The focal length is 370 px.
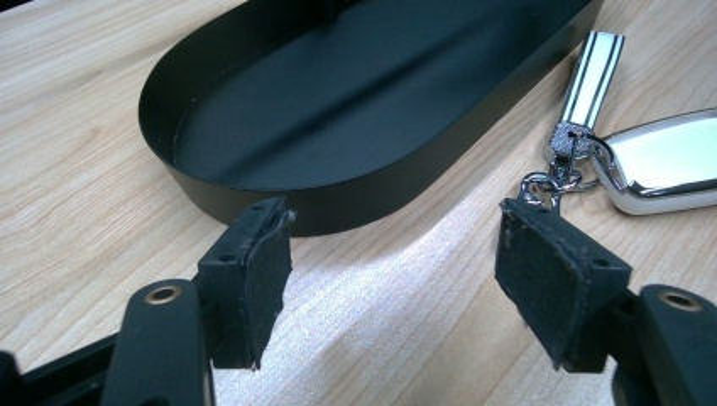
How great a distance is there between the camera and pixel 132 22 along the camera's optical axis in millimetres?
284

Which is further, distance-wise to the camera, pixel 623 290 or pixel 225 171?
pixel 225 171

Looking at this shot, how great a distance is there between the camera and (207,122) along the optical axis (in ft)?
0.642

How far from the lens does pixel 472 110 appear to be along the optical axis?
0.145 metres

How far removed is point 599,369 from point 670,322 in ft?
0.063

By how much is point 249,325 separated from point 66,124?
0.715ft

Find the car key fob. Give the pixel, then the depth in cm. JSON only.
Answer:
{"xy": [668, 161], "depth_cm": 14.1}

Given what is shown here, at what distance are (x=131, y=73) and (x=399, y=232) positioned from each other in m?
0.213

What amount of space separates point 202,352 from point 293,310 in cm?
8.1

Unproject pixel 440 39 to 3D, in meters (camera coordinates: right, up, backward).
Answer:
(0.050, 0.100, -0.224)

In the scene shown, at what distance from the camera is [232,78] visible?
0.217m

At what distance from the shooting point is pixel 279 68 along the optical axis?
0.220 meters

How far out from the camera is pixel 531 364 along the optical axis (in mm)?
114

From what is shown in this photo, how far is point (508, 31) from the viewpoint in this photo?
0.223 metres

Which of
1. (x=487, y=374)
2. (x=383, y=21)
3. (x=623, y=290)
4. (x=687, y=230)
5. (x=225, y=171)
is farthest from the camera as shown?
(x=383, y=21)

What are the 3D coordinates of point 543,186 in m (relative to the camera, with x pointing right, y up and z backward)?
(0.075, 0.007, -0.149)

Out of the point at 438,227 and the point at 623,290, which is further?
the point at 438,227

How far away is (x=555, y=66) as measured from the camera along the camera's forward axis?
0.655 ft
